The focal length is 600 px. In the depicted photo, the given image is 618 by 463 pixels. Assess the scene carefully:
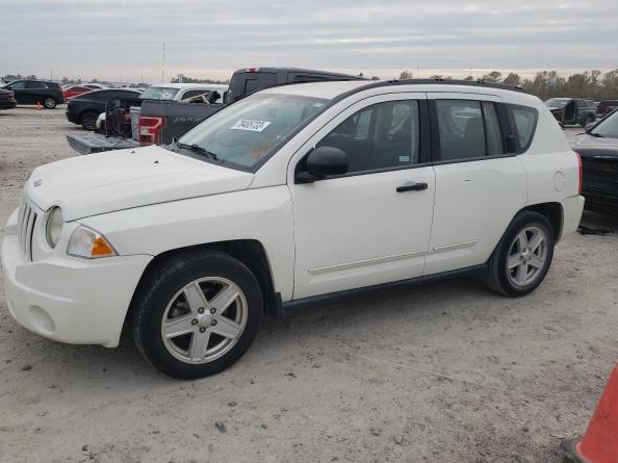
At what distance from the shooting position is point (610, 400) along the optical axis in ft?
9.30

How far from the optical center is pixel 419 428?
3224 millimetres

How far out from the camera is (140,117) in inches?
332

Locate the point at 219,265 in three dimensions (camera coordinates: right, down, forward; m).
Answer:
(-0.53, 0.20, 3.50)

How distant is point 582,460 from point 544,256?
8.86 ft

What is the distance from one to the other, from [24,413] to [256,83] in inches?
265

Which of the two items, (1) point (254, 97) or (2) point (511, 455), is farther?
(1) point (254, 97)

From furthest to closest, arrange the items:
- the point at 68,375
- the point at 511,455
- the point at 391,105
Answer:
the point at 391,105
the point at 68,375
the point at 511,455

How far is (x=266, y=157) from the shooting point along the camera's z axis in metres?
3.79

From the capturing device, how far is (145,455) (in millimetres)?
2910

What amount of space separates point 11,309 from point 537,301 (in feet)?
13.5

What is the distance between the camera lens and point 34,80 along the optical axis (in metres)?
32.2

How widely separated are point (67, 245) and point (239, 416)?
131 cm

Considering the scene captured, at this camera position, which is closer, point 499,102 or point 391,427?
point 391,427

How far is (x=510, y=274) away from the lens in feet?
16.9

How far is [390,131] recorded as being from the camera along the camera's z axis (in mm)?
4294

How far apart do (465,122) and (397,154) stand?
2.55ft

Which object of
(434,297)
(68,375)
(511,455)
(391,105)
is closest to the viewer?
(511,455)

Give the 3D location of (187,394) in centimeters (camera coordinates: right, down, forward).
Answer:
(-70, 94, 346)

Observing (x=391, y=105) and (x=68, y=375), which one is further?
(x=391, y=105)

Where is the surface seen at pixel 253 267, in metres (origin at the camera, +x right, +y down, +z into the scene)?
(-0.36, 0.23, 3.84)

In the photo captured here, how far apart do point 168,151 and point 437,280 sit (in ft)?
7.52

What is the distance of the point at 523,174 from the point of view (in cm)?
493
